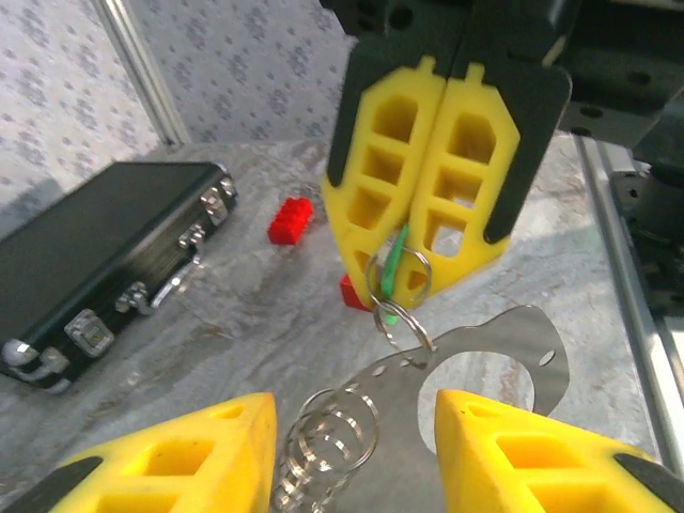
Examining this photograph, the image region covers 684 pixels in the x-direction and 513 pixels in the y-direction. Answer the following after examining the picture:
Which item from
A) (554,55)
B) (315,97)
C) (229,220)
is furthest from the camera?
(315,97)

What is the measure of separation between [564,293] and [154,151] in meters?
0.758

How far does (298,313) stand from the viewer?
394 mm

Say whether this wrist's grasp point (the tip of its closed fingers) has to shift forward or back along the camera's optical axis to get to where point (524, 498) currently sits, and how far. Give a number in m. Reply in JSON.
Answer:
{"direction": "back", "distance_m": 0.039}

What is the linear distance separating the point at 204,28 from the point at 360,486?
2.384 feet

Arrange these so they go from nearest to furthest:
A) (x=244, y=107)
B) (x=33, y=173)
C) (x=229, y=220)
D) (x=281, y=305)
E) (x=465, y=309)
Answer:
(x=465, y=309)
(x=281, y=305)
(x=229, y=220)
(x=33, y=173)
(x=244, y=107)

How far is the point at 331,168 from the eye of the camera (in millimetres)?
112

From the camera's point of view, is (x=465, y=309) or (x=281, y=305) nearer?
(x=465, y=309)

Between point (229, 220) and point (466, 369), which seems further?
point (229, 220)

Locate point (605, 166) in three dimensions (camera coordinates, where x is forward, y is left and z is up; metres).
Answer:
(0.481, -0.299, 0.105)

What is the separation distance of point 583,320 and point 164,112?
0.792 m

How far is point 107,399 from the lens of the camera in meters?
0.358

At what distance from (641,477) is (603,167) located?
1.677 feet

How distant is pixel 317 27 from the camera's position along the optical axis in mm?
647

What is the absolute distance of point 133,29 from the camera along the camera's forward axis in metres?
0.723

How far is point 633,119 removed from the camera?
0.118 metres

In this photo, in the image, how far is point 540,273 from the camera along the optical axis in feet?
1.238

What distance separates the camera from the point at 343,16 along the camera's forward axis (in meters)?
0.127

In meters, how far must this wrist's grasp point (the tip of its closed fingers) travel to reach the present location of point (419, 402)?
0.228

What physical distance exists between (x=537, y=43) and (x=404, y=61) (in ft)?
0.094

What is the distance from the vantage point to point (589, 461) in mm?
61

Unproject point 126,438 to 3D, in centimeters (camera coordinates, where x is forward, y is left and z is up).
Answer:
(7.1, 3.8, -3.1)

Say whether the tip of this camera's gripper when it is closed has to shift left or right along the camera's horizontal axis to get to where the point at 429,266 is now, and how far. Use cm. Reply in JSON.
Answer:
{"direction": "right", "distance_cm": 2.0}

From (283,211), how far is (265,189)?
105 mm

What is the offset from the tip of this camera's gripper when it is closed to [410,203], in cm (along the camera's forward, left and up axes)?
(1.3, -1.5, 4.9)

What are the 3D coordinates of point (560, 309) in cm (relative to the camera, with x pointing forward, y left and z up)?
(34.4, -17.6, -4.3)
